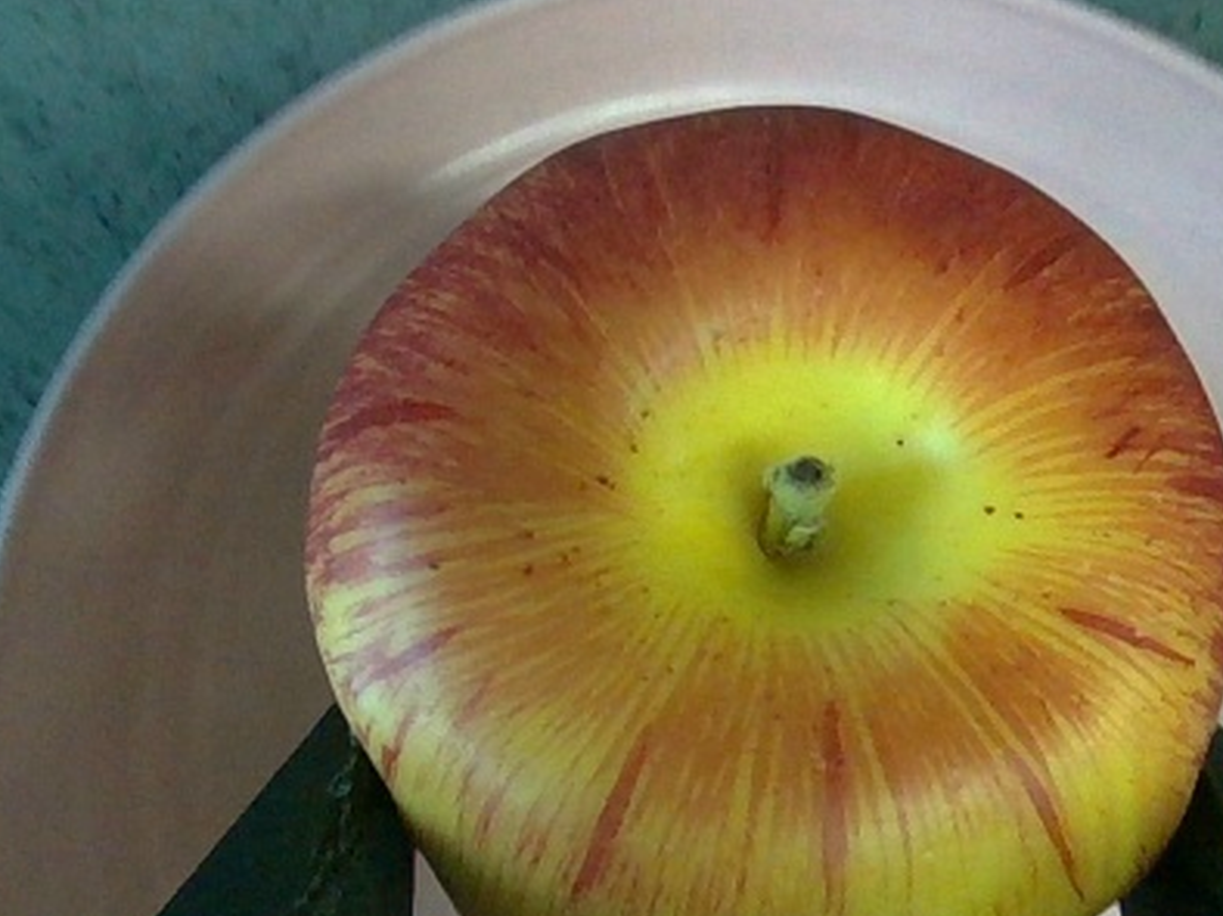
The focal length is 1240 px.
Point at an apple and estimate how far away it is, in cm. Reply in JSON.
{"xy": [771, 523], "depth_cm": 8.1}
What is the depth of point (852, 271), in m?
0.085
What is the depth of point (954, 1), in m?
0.179
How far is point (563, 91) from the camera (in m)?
0.182
